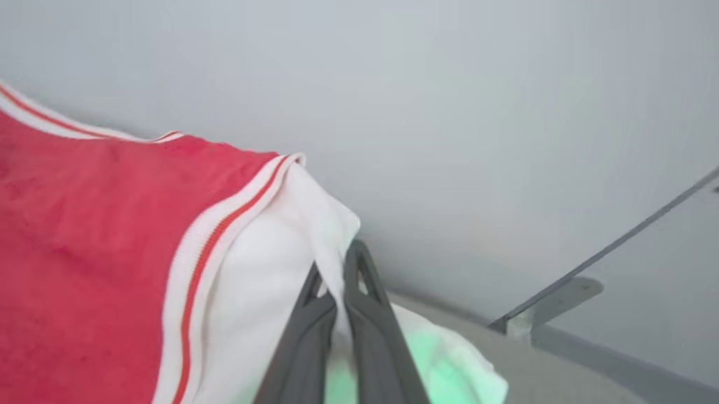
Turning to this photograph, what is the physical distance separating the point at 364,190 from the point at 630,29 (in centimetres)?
23.5

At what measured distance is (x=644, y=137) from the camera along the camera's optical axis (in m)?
0.251

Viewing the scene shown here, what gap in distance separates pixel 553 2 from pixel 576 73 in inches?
2.03

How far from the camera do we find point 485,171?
305 mm

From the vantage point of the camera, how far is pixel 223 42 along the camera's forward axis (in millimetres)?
263

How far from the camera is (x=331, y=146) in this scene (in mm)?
323

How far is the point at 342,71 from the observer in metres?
0.262

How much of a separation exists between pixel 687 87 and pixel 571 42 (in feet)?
0.262

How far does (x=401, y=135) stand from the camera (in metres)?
0.296

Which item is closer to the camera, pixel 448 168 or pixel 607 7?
pixel 607 7

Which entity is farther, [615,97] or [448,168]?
[448,168]

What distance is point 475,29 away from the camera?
0.220m

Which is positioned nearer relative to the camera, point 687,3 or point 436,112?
point 687,3

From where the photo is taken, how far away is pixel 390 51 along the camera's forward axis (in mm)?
242

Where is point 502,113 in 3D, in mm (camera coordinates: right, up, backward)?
(105, 66, -261)

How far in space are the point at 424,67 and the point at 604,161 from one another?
0.155 meters

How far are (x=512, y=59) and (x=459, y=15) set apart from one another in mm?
46

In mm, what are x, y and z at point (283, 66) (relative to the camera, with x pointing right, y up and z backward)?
(-61, 108, -268)

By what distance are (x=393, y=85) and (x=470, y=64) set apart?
55mm

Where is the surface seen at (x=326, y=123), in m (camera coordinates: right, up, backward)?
(-0.030, 0.070, -0.304)

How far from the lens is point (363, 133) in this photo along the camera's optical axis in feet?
0.997
